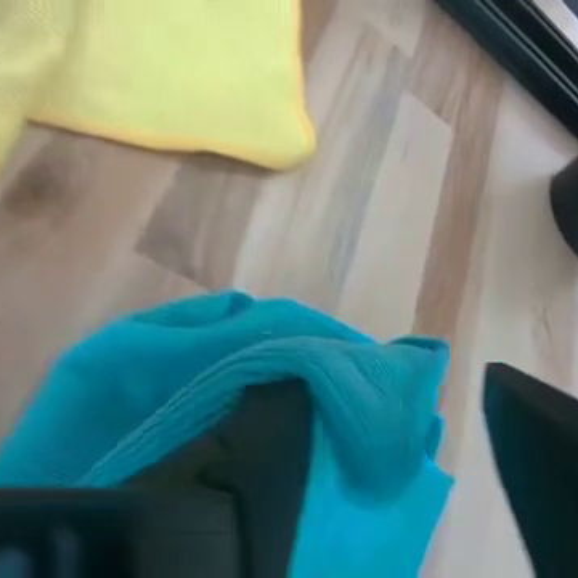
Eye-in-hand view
**Question:** Does pushing the gripper 0.03 m ahead make its fingertips undershoot the teal towel at (146,384)?
1) Yes 2) No
**Answer:** 1)

**Question:** Is the yellow towel at (167,74) located right or left of the gripper in the camera view?
1) right 2) left
**Answer:** 2)

**Question:** Should a helper move the teal towel at (146,384) left or right, as seen here, to put it in line with the gripper?
1) left 2) right
**Answer:** 2)

**Question:** If the teal towel at (146,384) were slid to the yellow towel at (167,74), which way would it move in the image, down or up?
1) down 2) up
**Answer:** 2)

